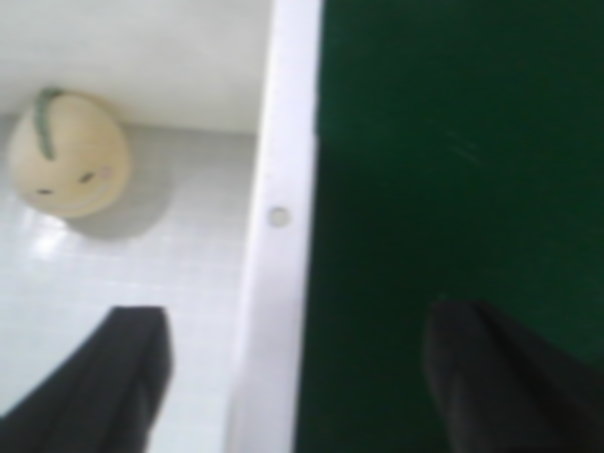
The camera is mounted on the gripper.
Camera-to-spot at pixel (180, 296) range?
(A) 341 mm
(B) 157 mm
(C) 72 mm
A
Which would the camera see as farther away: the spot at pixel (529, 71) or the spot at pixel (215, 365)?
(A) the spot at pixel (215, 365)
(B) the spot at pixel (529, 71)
B
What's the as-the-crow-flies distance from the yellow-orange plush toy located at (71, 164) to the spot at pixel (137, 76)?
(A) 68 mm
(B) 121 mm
A
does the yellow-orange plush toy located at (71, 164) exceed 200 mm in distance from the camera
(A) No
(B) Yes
B
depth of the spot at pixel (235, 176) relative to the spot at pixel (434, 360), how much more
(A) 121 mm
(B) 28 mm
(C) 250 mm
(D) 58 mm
C
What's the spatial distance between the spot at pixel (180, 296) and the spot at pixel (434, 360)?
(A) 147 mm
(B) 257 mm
B
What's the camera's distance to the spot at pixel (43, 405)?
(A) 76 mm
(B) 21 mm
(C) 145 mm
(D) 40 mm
A
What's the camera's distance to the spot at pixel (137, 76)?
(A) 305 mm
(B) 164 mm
A
